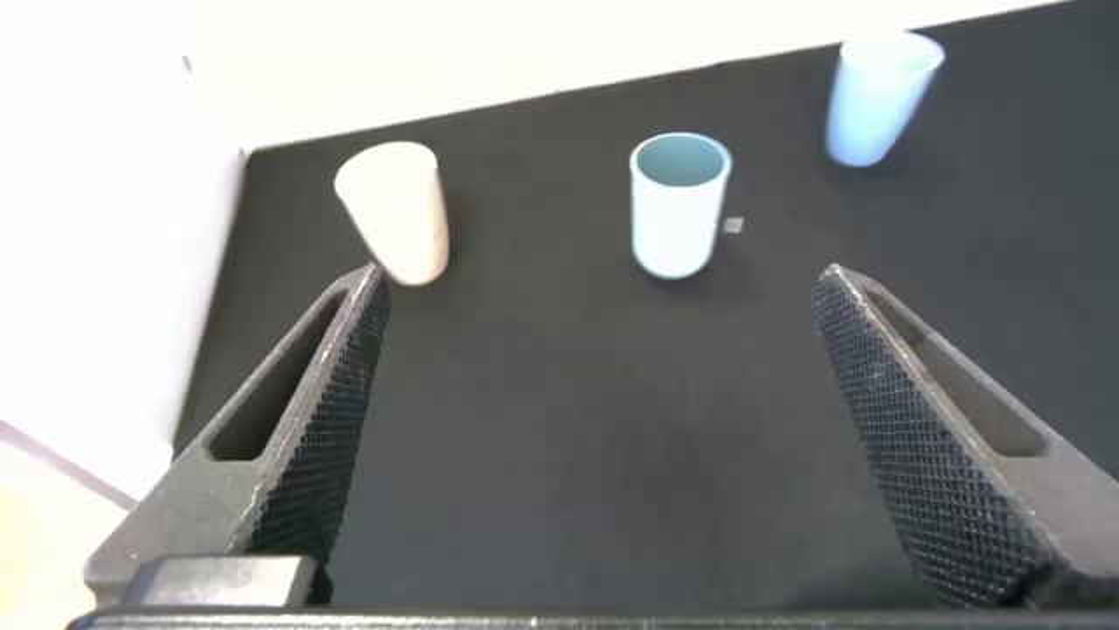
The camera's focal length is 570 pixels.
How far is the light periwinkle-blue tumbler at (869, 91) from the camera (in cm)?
50.3
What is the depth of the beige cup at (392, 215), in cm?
47.6
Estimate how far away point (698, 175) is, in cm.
45.5
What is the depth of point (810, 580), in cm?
31.6
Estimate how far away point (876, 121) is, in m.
0.50
